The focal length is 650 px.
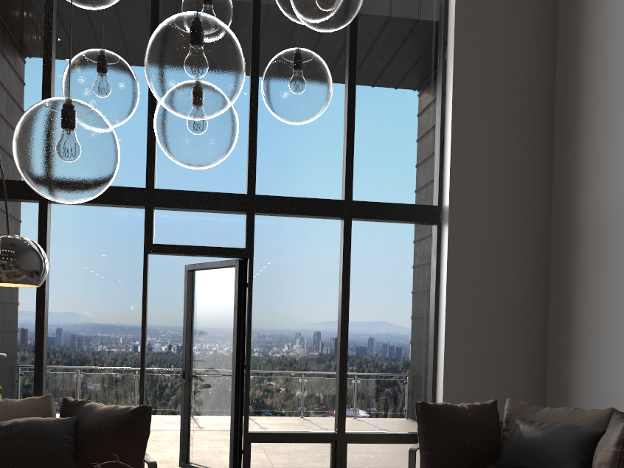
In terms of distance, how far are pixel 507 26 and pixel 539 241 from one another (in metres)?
1.91

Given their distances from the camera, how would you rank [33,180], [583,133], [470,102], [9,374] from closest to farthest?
[33,180] → [9,374] → [583,133] → [470,102]

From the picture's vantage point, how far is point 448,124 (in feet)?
19.6

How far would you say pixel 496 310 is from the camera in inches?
225

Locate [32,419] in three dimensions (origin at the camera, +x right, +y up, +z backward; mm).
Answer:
(-1610, -1056, -3541)

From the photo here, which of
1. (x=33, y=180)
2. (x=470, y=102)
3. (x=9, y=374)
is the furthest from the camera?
(x=470, y=102)

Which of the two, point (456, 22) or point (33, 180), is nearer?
point (33, 180)

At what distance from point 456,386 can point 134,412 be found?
10.1ft

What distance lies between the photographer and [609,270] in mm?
5022

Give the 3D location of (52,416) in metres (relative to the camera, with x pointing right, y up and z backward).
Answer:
(-1.62, -1.12, -3.84)

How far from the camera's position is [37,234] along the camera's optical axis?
5.40m

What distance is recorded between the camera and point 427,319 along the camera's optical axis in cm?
588

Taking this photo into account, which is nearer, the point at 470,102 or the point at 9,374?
the point at 9,374

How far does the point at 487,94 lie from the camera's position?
6.00 m

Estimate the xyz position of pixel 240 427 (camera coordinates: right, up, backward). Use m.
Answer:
(-0.63, -1.68, -5.43)

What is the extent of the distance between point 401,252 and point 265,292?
1.30m

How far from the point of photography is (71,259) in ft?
17.8

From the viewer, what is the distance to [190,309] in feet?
20.2

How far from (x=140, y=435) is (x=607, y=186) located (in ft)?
12.9

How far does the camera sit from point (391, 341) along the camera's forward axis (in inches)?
228

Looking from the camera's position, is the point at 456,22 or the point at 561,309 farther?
the point at 456,22

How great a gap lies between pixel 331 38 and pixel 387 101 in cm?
74

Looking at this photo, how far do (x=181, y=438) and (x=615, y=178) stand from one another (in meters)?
4.32
